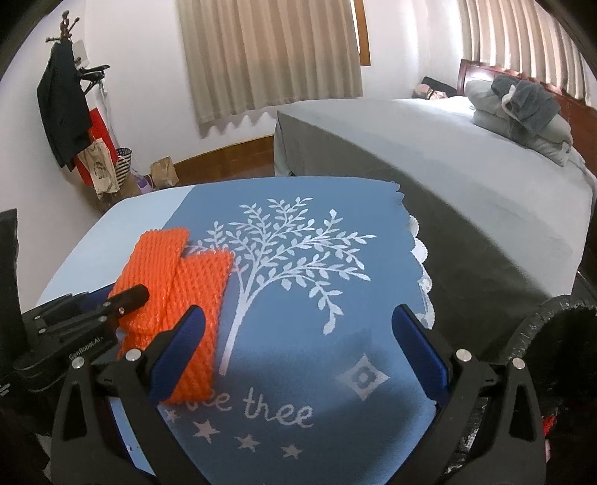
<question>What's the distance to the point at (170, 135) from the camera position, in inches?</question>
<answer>The camera sees the point at (170, 135) at a depth of 62.2 in.</answer>
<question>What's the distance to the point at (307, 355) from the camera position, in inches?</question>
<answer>The camera sees the point at (307, 355) at a depth of 5.6 in.</answer>
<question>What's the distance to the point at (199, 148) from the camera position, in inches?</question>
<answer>The camera sees the point at (199, 148) at a depth of 69.4 in.</answer>
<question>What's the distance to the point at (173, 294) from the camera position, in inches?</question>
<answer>The camera sees the point at (173, 294) at a depth of 6.8 in.</answer>
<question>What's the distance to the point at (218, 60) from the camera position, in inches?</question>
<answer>The camera sees the point at (218, 60) at a depth of 50.3 in.</answer>
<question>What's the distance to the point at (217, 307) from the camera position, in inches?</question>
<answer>The camera sees the point at (217, 307) at a depth of 6.6 in.</answer>
